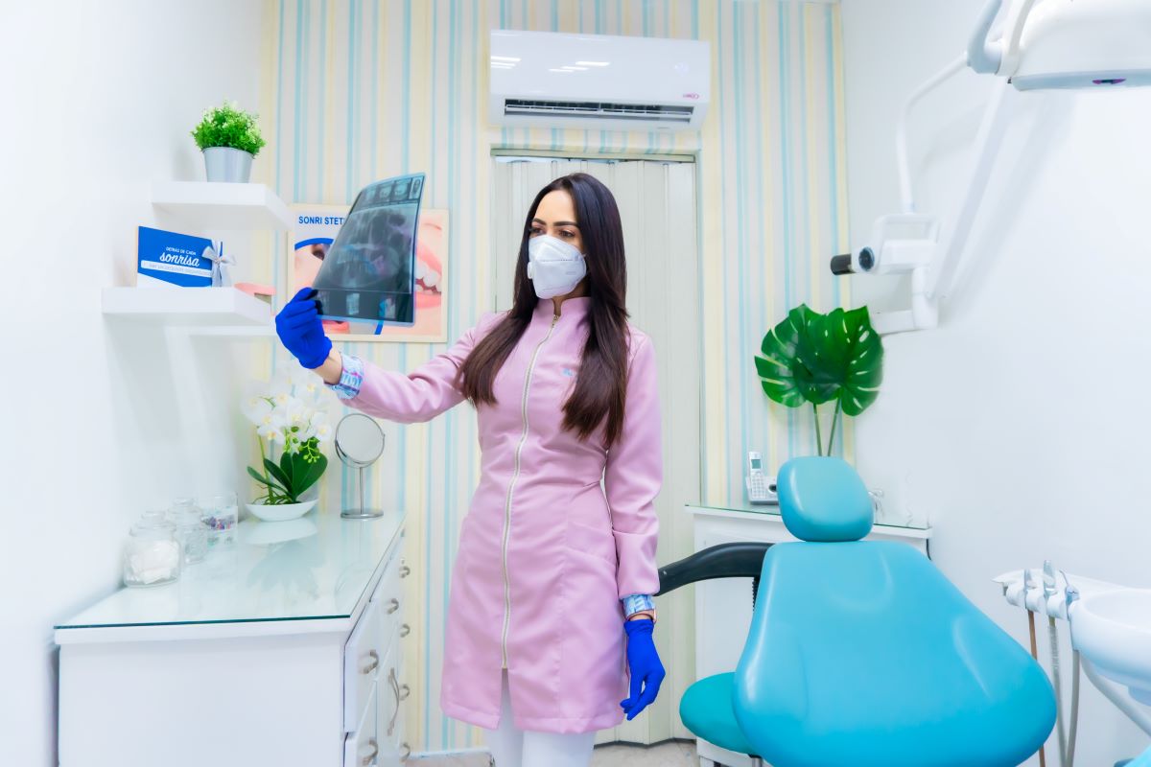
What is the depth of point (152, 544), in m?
1.438
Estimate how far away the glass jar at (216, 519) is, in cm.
179.7
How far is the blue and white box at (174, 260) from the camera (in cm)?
150.8
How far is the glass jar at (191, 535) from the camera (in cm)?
160.4
